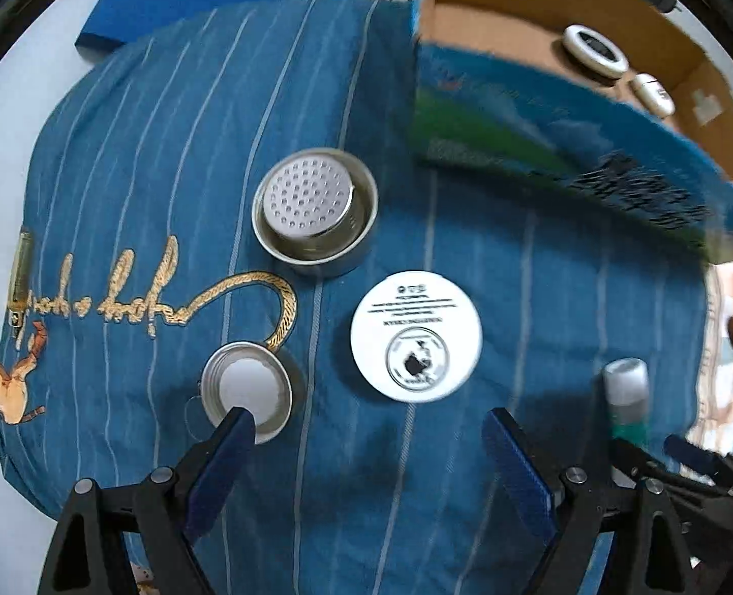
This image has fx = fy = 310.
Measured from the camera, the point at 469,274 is 179 millimetres away.
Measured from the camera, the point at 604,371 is 163 millimetres away.
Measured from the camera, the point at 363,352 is 153 millimetres away.
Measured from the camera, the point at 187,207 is 199 millimetres away.
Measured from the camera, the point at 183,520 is 50 millimetres away.
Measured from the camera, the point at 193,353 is 189 millimetres away.
